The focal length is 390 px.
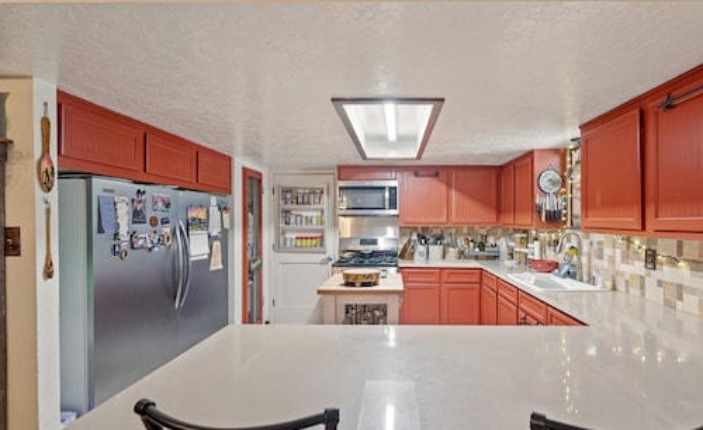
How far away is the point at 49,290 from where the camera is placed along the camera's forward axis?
1857 millimetres

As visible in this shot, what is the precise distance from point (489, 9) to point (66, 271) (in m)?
2.31

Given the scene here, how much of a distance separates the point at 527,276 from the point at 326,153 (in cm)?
219

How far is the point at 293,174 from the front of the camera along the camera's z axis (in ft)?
17.5

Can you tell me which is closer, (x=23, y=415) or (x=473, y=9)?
(x=473, y=9)

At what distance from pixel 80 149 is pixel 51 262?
23.0 inches

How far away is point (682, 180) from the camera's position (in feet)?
5.06

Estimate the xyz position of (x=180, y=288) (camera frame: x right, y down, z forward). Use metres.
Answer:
(-1.16, 0.50, 2.87)

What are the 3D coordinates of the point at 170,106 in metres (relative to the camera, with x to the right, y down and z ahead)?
(-0.94, -0.58, 2.17)

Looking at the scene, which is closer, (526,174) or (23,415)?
(23,415)

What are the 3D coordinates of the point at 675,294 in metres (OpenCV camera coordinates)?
(1.78, 0.44, 2.01)

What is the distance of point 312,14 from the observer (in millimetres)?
1146

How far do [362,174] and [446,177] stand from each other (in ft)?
3.33

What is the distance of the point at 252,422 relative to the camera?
1041mm

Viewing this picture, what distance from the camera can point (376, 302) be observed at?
3.20 m

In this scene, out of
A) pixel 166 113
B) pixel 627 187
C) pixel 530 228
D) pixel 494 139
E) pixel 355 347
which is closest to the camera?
pixel 355 347

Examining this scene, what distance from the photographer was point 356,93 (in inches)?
72.9

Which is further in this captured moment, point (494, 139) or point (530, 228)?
point (530, 228)

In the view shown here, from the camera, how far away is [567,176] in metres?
3.24

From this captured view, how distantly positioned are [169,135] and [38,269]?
1.34 meters

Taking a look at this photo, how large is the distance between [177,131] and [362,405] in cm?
239

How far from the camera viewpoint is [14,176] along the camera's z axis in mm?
1797

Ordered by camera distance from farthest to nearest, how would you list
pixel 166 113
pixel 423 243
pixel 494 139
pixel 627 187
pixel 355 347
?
pixel 423 243, pixel 494 139, pixel 166 113, pixel 627 187, pixel 355 347
